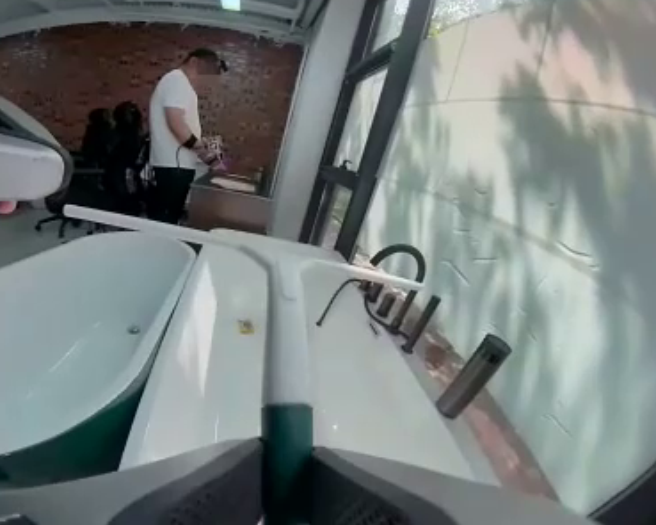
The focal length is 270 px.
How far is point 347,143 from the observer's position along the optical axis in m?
1.950

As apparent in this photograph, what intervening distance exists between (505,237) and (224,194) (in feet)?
4.331

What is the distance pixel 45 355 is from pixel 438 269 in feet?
4.884

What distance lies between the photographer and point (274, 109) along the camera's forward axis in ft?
10.602

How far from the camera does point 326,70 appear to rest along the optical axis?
2.006 m

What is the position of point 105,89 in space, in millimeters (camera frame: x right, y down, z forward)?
(-2669, -2332, 2513)

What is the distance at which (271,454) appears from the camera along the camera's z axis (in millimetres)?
89

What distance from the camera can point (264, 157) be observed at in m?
3.429

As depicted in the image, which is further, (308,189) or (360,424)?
(308,189)

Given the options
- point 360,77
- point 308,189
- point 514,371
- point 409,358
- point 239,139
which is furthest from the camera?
point 239,139

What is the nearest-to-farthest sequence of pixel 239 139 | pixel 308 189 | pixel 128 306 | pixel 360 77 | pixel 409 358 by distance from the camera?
1. pixel 409 358
2. pixel 128 306
3. pixel 360 77
4. pixel 308 189
5. pixel 239 139

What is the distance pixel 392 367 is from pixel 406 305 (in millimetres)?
208

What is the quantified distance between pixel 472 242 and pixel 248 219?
1149 millimetres

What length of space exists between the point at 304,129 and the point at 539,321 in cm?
209.7

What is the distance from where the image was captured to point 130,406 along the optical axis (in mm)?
343

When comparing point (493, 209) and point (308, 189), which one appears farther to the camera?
point (308, 189)

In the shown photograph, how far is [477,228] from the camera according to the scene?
0.829m

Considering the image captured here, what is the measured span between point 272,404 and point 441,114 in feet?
4.179

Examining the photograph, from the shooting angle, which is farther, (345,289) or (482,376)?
(345,289)

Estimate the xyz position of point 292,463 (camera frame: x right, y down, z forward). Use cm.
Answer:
(-1.3, 8.0, 8.8)

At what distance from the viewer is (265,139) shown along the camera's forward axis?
3.354 metres

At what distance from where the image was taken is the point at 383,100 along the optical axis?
1361mm

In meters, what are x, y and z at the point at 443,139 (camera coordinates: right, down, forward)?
(0.462, -0.496, 1.033)
